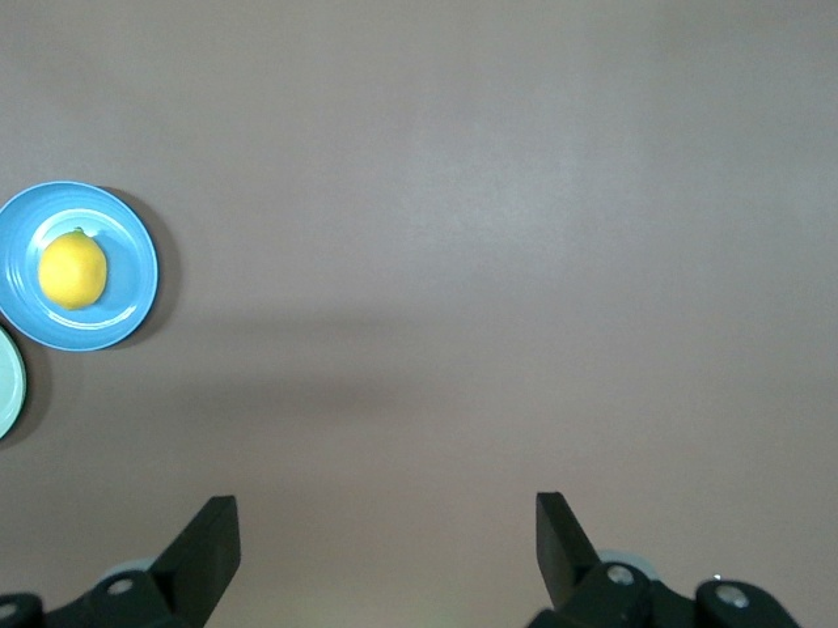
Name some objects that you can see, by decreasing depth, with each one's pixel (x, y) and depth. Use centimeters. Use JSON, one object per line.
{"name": "blue plate", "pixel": [12, 373], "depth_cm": 60.5}
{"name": "blue plate", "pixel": [38, 213], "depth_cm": 58.7}
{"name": "yellow lemon", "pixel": [72, 271], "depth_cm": 54.8}

